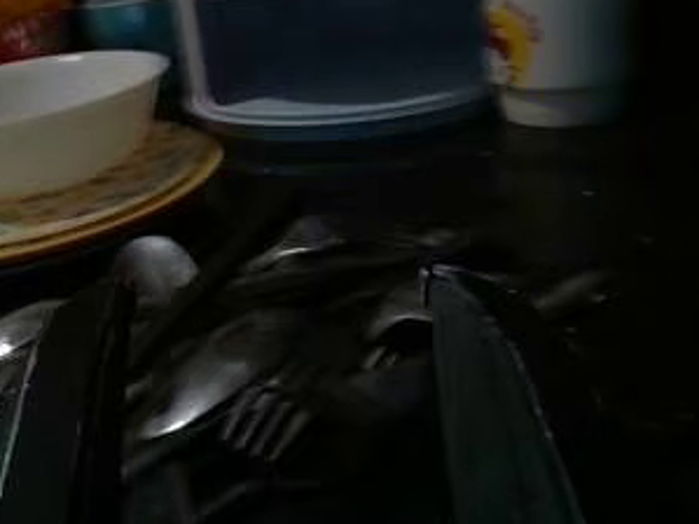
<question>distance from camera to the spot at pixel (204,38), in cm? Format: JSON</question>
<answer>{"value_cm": 60.0}</answer>
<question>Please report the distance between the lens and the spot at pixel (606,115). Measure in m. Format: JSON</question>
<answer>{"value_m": 0.546}</answer>
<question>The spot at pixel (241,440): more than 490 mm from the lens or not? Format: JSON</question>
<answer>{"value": false}</answer>
